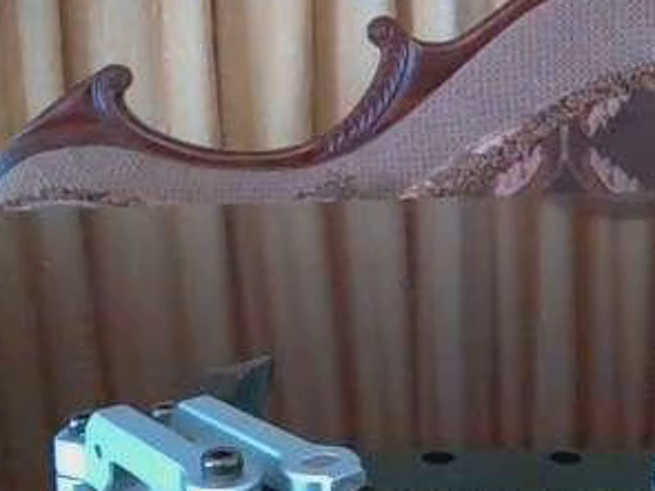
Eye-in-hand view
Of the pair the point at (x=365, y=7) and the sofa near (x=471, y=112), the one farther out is the point at (x=365, y=7).
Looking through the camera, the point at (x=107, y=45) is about 236 cm away.
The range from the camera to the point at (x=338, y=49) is 228 cm.
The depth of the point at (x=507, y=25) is 169 cm.
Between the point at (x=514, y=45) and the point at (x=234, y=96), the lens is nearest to the point at (x=514, y=45).
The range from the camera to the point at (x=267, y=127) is 235 cm.
